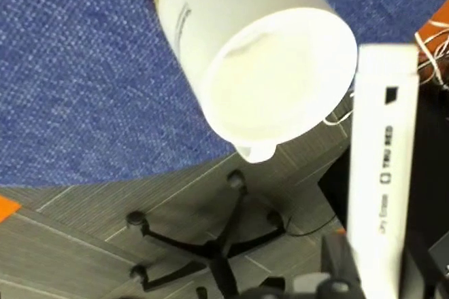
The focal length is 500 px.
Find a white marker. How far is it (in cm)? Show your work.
Location: (381, 162)
Endpoints: (348, 187), (409, 192)
Size in pixels = √((409 - 348)² + (192 - 187)²) = 61 px
Real size ≈ 1.8 cm
Distance from the camera = focal length · real size / size in pixels = 500 · 1.8 / 61 = 14.8 cm
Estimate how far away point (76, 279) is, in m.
1.899
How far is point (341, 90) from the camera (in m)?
0.284
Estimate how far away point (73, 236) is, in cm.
168.1
